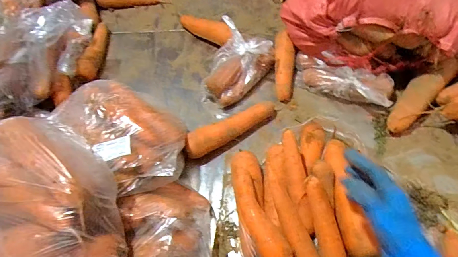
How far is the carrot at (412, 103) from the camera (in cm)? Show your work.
Edges: (438, 74), (390, 132)
Physical span ≈ 15.1 cm
Span in the image = √((438 - 390)² + (132 - 74)²) = 75 px
Focal length ≈ 310 px
Depth = focal length · physical span / span in the image = 310 · 15.1 / 75 = 62.4 cm
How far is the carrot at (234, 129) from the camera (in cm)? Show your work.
Edges: (186, 149), (274, 105)
Physical span ≈ 19.9 cm
Span in the image = √((274 - 186)² + (149 - 105)²) = 98 px
Depth = focal length · physical span / span in the image = 310 · 19.9 / 98 = 62.9 cm
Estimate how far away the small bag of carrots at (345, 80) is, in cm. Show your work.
Edges: (296, 67), (394, 91)
Physical span ≈ 21.2 cm
Span in the image = √((394 - 296)² + (91 - 67)²) = 101 px
Depth = focal length · physical span / span in the image = 310 · 21.2 / 101 = 65.1 cm
